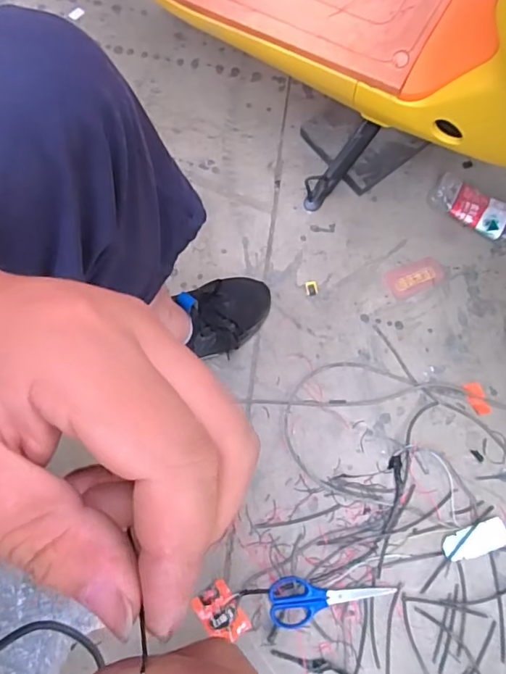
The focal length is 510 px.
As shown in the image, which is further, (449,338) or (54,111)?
(449,338)

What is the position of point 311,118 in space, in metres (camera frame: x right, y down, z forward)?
(0.099, -0.372, 0.868)

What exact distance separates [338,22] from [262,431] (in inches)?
21.52

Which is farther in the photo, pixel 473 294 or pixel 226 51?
pixel 226 51

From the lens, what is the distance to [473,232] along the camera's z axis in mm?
830

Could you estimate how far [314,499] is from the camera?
705mm

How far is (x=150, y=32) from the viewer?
94.4 centimetres

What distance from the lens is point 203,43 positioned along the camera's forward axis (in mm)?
919

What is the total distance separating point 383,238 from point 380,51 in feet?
0.926

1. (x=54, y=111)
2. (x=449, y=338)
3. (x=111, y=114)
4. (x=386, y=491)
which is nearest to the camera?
(x=54, y=111)

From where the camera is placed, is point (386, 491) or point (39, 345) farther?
point (386, 491)

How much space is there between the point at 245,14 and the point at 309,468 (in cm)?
61.2

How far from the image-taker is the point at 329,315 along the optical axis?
30.84 inches

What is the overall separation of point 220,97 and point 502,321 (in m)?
0.603

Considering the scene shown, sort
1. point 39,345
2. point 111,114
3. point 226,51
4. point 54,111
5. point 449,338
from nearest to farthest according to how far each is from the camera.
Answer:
point 39,345 → point 54,111 → point 111,114 → point 449,338 → point 226,51

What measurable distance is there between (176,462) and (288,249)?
726 millimetres

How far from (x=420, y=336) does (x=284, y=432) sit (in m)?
0.258

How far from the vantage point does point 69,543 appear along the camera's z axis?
0.392ft

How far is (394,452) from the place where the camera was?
2.374 ft

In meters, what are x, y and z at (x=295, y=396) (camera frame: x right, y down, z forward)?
(0.062, 0.088, 0.749)

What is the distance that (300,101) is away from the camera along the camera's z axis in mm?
900

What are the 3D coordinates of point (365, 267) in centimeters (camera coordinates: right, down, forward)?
(17.9, -11.2, 81.3)

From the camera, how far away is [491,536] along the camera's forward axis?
0.696 m
